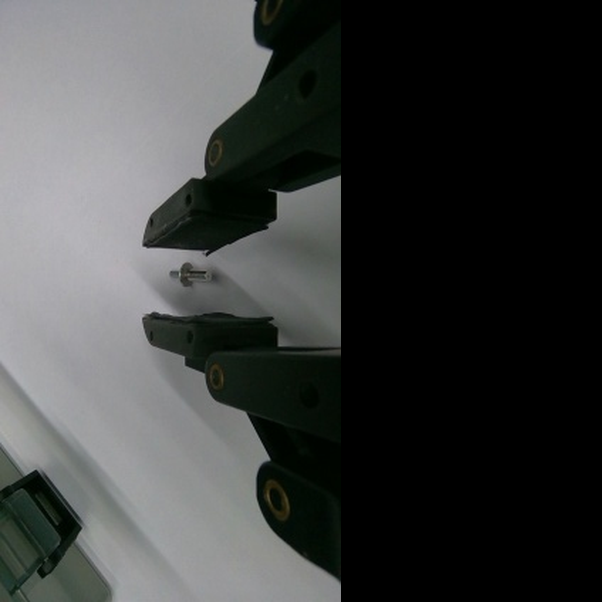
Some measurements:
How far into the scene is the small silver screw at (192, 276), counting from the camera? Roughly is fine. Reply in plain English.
Maybe 116 millimetres.
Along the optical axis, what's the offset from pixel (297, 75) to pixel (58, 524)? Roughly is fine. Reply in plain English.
54 millimetres, approximately.
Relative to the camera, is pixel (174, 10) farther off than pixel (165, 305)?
Yes.
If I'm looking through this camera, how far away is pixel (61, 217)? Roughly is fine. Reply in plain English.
Somewhere near 136 millimetres.
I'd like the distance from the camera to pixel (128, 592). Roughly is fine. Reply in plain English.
Maybe 108 millimetres.
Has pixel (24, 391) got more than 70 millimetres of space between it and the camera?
Yes.
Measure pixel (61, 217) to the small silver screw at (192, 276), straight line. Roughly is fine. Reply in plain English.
I get 65 millimetres.
